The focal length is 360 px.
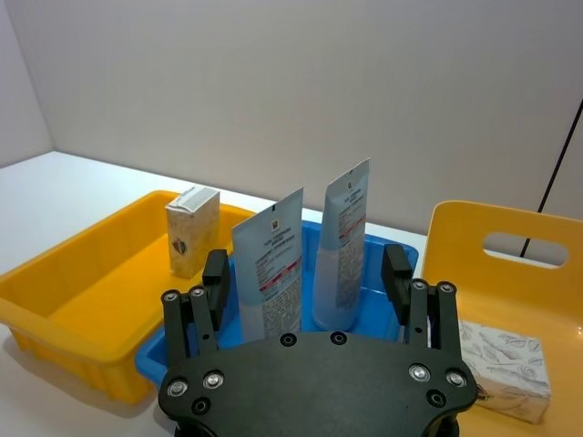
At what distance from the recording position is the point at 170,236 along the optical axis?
1.312 ft

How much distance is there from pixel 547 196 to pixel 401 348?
18.10 inches

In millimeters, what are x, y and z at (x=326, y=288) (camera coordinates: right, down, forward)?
(30, 64, 324)

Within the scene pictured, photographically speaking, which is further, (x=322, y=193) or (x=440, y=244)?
(x=322, y=193)

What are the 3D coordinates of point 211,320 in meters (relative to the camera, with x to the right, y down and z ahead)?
(-0.034, 0.043, 0.149)

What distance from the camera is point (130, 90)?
647mm

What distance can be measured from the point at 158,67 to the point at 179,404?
61.9cm

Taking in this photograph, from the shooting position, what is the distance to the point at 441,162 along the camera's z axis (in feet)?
1.614

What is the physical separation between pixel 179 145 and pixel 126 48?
18.2 cm

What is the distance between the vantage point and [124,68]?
2.067 ft

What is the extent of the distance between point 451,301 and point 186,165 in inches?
24.02

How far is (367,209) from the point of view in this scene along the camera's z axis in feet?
1.867

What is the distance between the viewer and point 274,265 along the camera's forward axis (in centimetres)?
24.3

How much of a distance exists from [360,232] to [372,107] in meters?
0.245

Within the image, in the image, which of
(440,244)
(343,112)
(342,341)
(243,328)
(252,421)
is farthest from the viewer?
(343,112)

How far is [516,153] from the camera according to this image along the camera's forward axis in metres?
0.450

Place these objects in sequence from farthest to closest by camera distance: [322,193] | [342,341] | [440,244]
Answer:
[322,193], [440,244], [342,341]

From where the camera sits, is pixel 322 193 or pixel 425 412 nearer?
pixel 425 412

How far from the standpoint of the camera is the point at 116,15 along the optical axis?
0.586m

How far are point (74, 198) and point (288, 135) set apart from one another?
0.389 m

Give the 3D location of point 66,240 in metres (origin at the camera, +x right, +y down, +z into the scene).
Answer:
(-0.247, 0.026, 0.388)

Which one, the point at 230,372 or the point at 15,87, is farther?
the point at 15,87

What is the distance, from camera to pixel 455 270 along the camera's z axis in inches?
16.26
